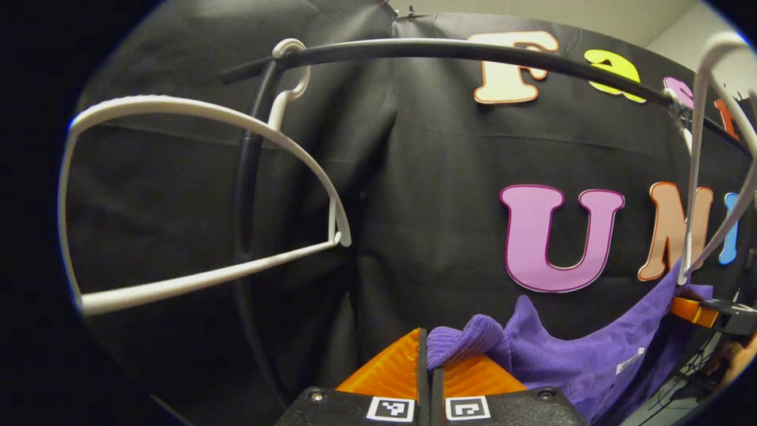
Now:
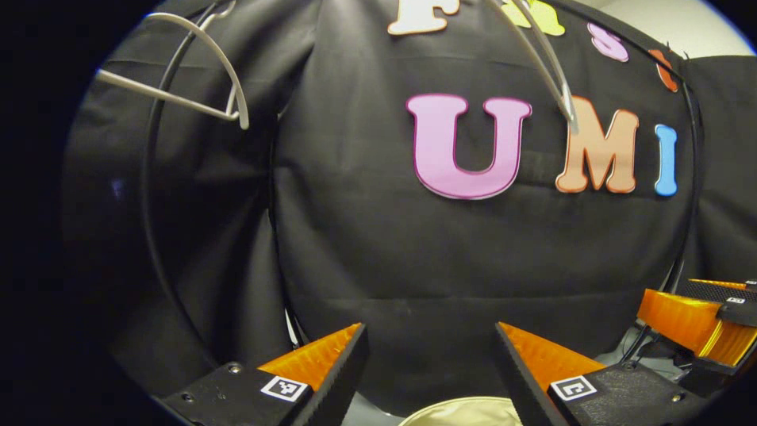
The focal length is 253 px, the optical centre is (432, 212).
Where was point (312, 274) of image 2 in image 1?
hidden
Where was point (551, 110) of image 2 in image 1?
[641, 199]
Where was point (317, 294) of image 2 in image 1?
hidden
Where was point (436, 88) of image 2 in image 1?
[531, 176]
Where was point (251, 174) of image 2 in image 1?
[335, 262]
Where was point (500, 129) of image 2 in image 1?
[593, 224]
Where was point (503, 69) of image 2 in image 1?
[598, 153]
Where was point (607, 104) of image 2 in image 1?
[688, 182]
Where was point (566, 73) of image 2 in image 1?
[656, 153]
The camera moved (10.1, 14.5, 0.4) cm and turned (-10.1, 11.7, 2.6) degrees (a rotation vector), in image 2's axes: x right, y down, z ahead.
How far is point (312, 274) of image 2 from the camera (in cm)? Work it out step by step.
Same point in image 1: hidden, so can't triangulate
Depth ≈ 54.6 cm
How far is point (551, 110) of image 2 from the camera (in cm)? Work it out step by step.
Same point in image 1: (641, 199)
Lens distortion: too large to triangulate
Depth ≈ 55.3 cm
